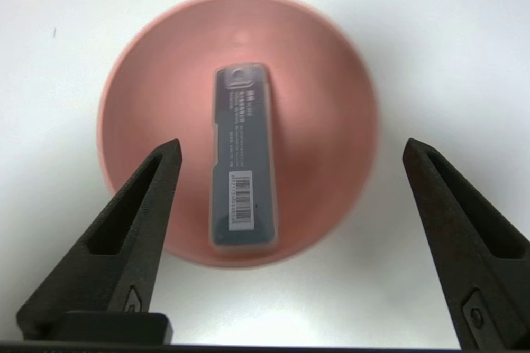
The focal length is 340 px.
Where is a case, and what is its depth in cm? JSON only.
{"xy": [242, 155], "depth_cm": 19.9}
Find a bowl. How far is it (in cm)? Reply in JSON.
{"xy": [317, 131], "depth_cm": 23.8}
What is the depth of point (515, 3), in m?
0.274
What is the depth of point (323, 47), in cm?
20.4
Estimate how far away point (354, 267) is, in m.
0.245
